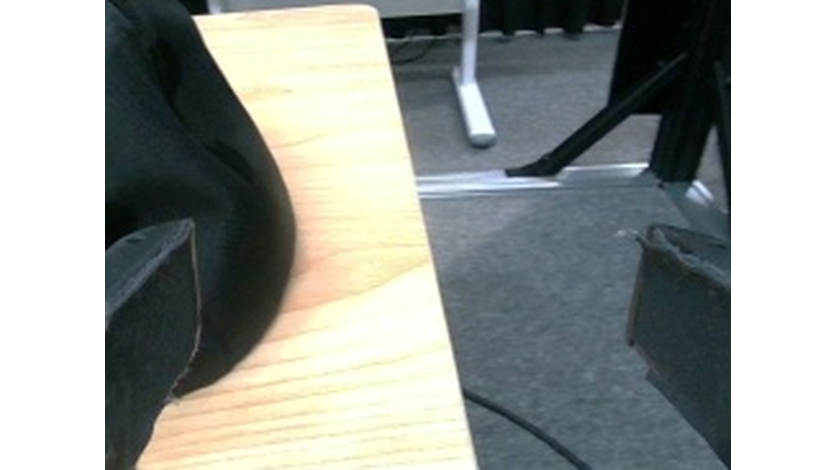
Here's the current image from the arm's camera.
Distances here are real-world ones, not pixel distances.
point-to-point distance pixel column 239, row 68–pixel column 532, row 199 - 104 cm
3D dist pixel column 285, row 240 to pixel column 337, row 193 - 5 cm
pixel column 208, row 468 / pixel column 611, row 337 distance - 96 cm
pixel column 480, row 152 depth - 147 cm
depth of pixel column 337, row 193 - 24 cm
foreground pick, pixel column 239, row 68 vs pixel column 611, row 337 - pixel column 239, row 68
